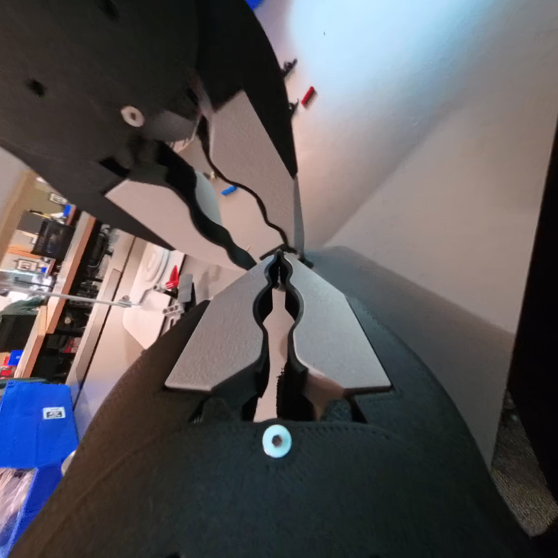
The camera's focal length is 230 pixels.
1. how far past the spot at pixel [341, 234] is the spot at pixel [319, 40], depth-wise
Give it in cm.
7.4
2. how far past the spot at pixel [378, 370] is the spot at pixel [314, 201], depth-wise
Give it in cm.
10.5
3. how far past the spot at pixel [282, 521] is the blue bin seen at [33, 423], depth-wise
Give it in cm.
35.5
4. Give the depth of the spot at pixel [57, 218] relative to the camera. Give it in cm.
365.6
5. Between the spot at pixel [282, 521] and the blue bin seen at [33, 423], what's the distance? Give it in cm.
58.2
6. Give me the depth of the spot at pixel [73, 144]. Give it in cm.
7.8
7. Q: distance between the spot at pixel [314, 201] and the spot at pixel [319, 40]? Give it in cm.
17.9
